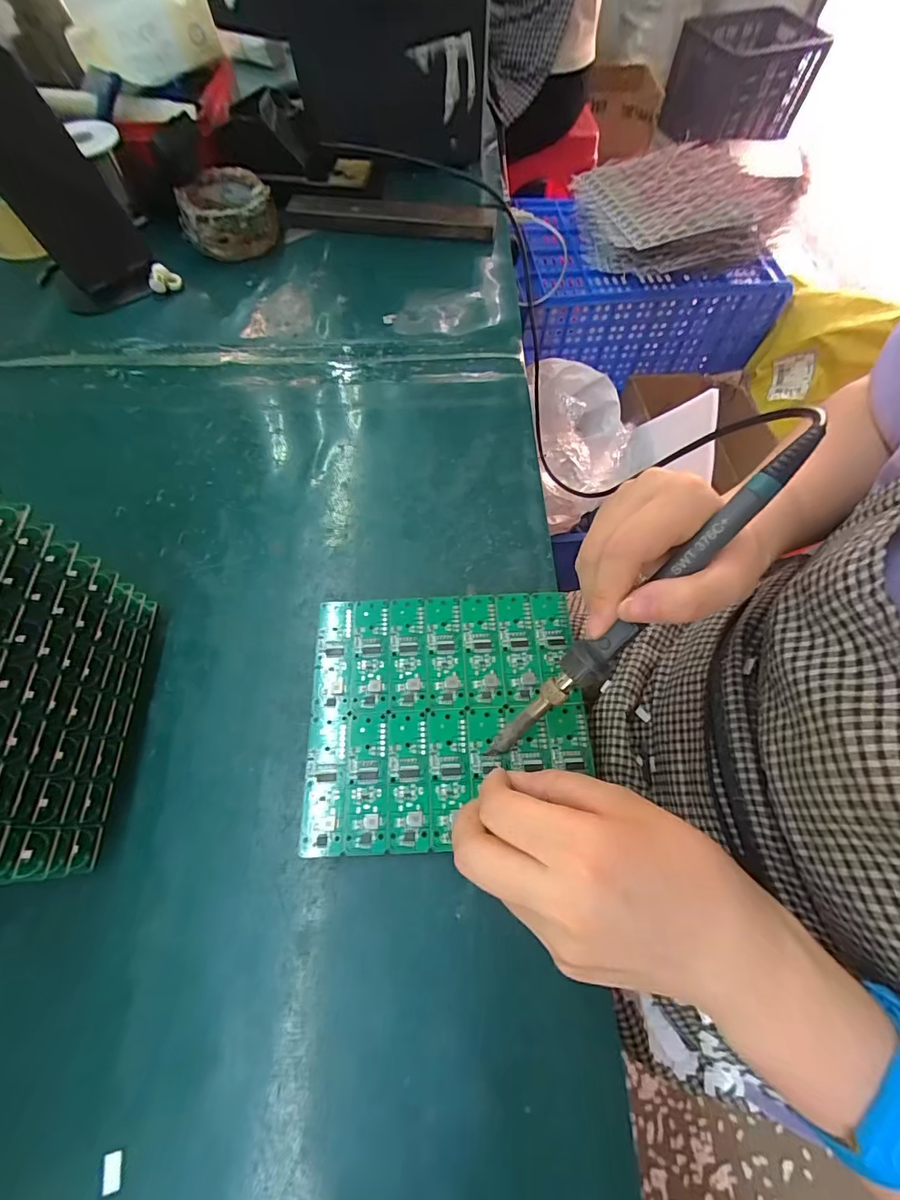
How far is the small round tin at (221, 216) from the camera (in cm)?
46.0
